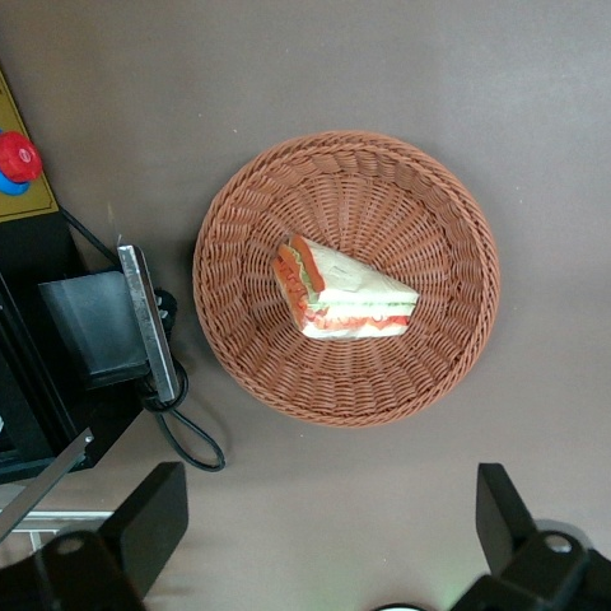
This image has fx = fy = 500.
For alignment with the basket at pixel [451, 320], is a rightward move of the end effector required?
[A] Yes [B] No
A

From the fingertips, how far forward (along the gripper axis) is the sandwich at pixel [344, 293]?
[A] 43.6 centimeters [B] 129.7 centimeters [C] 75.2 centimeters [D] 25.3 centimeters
D

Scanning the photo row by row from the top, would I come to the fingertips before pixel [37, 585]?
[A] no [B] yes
B

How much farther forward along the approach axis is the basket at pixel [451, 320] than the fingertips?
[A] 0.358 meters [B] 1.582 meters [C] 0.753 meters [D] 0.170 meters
A

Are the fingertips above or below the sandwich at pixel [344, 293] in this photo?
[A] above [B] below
B

